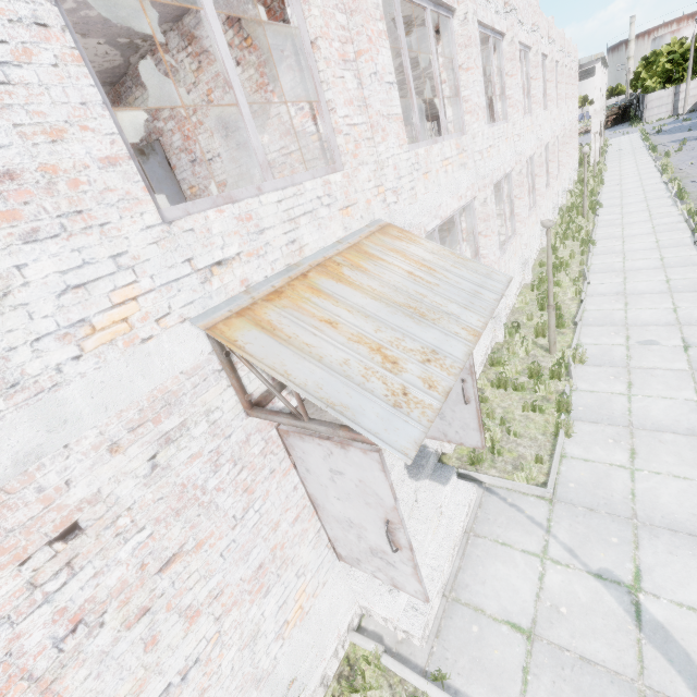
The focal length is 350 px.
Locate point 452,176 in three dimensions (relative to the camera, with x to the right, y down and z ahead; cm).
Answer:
(209, -345, 701)

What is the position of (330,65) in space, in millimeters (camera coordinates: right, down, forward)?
(-202, -3180, 3922)

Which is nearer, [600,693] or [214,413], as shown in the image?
[214,413]

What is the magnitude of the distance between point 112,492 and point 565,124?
30.0 meters

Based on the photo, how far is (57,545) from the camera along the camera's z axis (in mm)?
2084

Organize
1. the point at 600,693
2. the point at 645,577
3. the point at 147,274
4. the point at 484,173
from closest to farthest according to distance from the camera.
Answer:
the point at 147,274
the point at 600,693
the point at 645,577
the point at 484,173

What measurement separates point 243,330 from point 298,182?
196 cm

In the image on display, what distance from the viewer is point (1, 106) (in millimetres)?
1834

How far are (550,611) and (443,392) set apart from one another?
3806mm

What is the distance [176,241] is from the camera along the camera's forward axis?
8.53 ft

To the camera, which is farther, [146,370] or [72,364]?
[146,370]

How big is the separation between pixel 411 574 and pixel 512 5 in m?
13.8

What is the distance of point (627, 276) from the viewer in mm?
11406

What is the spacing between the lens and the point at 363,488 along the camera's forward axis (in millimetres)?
3166

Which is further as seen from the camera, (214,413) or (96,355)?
(214,413)

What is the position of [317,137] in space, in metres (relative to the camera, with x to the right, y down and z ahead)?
(-0.42, -2.87, 4.75)

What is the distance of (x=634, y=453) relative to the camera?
5844mm

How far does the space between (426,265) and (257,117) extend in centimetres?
342

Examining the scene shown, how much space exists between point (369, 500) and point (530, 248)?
14220mm

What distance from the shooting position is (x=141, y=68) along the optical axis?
18.9 ft

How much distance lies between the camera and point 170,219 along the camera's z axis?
267 centimetres

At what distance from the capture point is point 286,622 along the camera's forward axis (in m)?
3.66

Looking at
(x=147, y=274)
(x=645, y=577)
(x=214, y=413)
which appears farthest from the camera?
(x=645, y=577)
